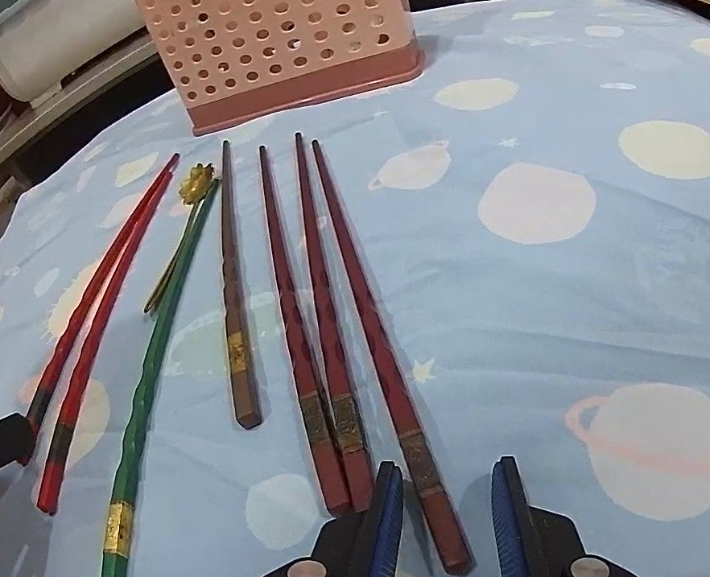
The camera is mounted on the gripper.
Guess how far the surface at (x=394, y=348) is from the lens.
(A) 16.0 centimeters
(B) 7.4 centimeters
(C) 74.6 centimeters
(D) 34.6 centimeters
A
Measure how far the gold spoon @ (x=194, y=186) and the green chopstick @ (x=149, y=394) are from each other.
(A) 14.3 centimeters
(B) 7.9 centimeters
A
Say how far the outermost dark red chopstick @ (x=390, y=362) is from the surface at (x=111, y=145).
(A) 44.9 centimeters
(B) 20.2 centimeters
(C) 30.1 centimeters
A
Give an estimate of the distance between the pink utensil basket @ (x=278, y=16) and the brown chopstick @ (x=233, y=298).
(A) 44.8 centimeters
(B) 96.2 centimeters
(C) 20.9 centimeters
(D) 206.5 centimeters
C
